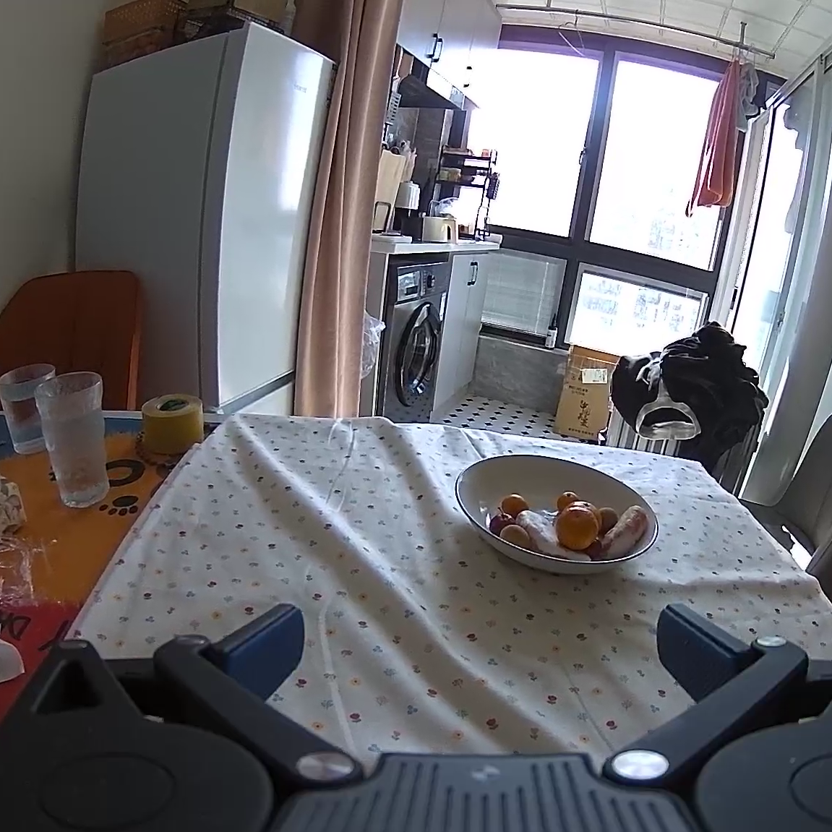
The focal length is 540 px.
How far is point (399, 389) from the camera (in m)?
2.053
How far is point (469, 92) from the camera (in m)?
2.172
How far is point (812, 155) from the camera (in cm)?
128.2
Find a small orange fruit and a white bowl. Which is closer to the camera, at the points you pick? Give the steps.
Small orange fruit: at (579, 525), depth ≈ 47.8 cm
White bowl: at (538, 479), depth ≈ 60.4 cm
Comparison: 47.8 < 60.4
Closer to the camera: small orange fruit
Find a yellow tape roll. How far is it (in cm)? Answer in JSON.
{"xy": [173, 421], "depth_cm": 56.1}
